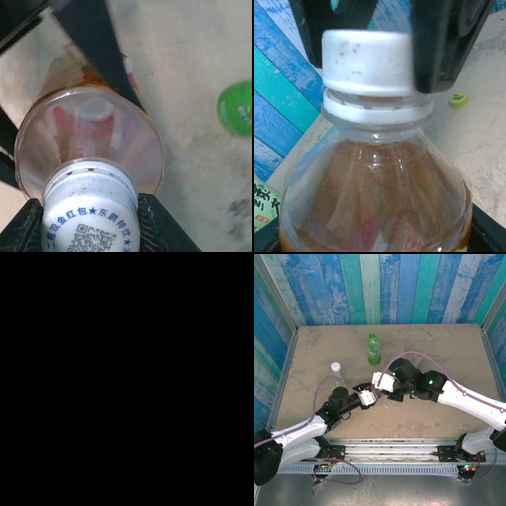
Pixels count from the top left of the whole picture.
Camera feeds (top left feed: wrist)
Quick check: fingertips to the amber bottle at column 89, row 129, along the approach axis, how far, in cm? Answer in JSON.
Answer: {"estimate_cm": 3.4}
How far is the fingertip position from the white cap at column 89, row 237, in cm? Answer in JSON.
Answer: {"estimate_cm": 1.7}
